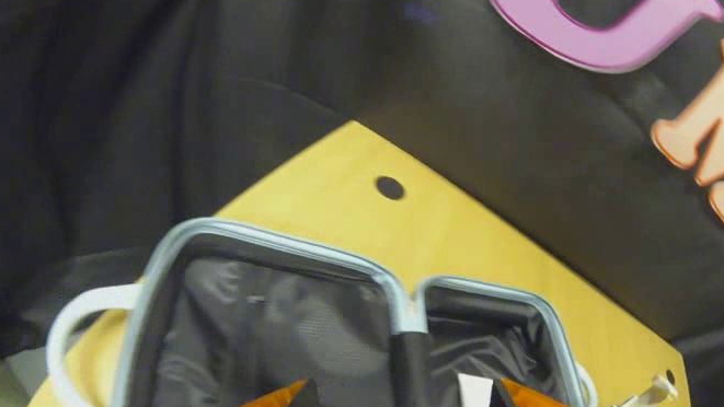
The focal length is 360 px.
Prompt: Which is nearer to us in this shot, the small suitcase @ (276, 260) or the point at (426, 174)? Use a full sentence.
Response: Depth-wise, of the small suitcase @ (276, 260) and the point at (426, 174), the nearer is the small suitcase @ (276, 260).

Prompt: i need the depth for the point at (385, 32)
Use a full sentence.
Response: The camera is separated from the point at (385, 32) by 52.2 cm.

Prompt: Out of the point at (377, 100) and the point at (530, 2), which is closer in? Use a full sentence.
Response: Of the point at (377, 100) and the point at (530, 2), the lower depth value goes to the point at (530, 2).

